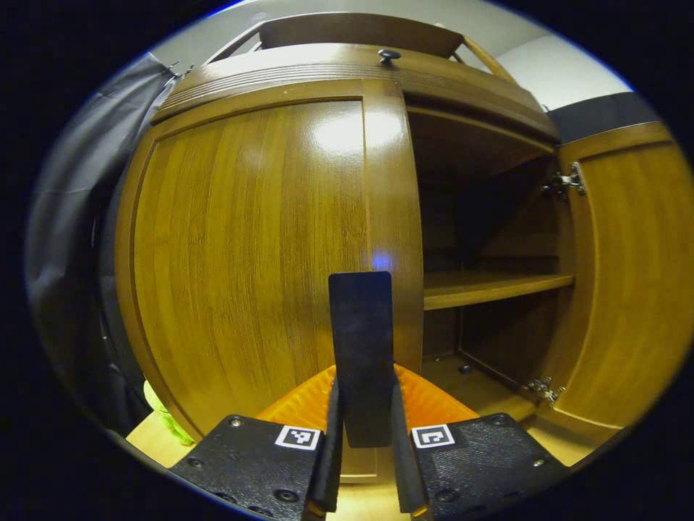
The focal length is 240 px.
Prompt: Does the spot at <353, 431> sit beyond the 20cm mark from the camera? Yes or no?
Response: No

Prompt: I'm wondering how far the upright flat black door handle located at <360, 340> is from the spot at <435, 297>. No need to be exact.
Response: 10cm

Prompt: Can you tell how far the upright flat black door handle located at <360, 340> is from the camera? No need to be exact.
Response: 10cm

